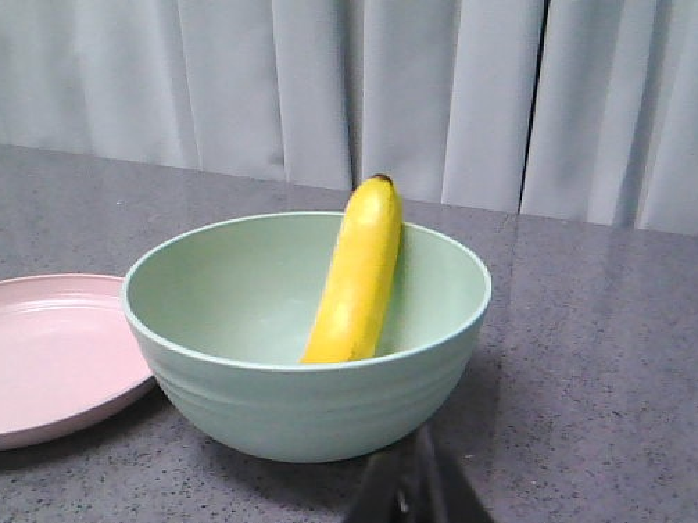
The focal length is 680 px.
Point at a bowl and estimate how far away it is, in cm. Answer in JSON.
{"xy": [221, 298], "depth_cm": 44.3}
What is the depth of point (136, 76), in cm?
83.0
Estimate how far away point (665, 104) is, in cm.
68.5
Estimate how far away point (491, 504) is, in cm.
36.3
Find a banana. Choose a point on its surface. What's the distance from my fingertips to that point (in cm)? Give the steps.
Where the fingertips would meet: pixel (418, 504), depth ≈ 11.7 cm
Banana: pixel (347, 325), depth ≈ 40.2 cm
Forward = object depth - fingertip depth = 40.2 - 11.7 = 28.5 cm
Right of the fingertips ≈ -3.4 cm
Down from the fingertips ≈ -2.7 cm
Total distance = √(forward² + right² + down²) = √(28.5² + (-3.4)² + (-2.7)²) = 28.8 cm
